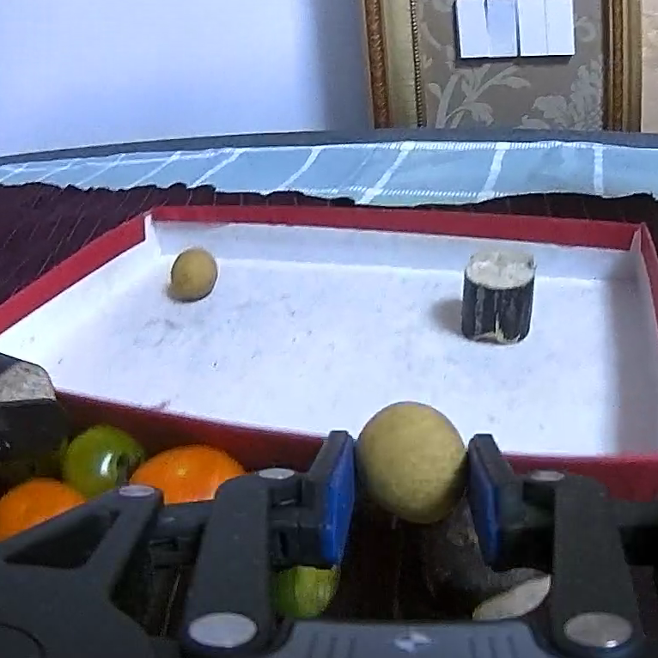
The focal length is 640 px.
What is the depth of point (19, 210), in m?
0.551
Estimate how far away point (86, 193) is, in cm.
58.0
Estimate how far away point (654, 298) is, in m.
0.284
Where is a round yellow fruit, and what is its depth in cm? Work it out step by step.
Position in the image: (410, 453)
Opposite edges: (365, 427), (460, 494)
Apparent size = sqrt((460 - 365)^2 + (494 - 427)^2) = 116 px
Actual size: about 2.6 cm
Distance = focal length * actual size / apparent size = 640 * 2.6 / 116 = 14.3 cm
